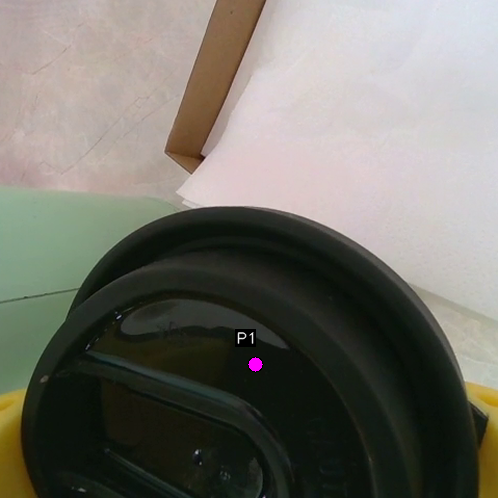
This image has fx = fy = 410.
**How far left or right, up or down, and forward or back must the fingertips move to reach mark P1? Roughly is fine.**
right by 1 mm, up by 26 mm, back by 16 mm

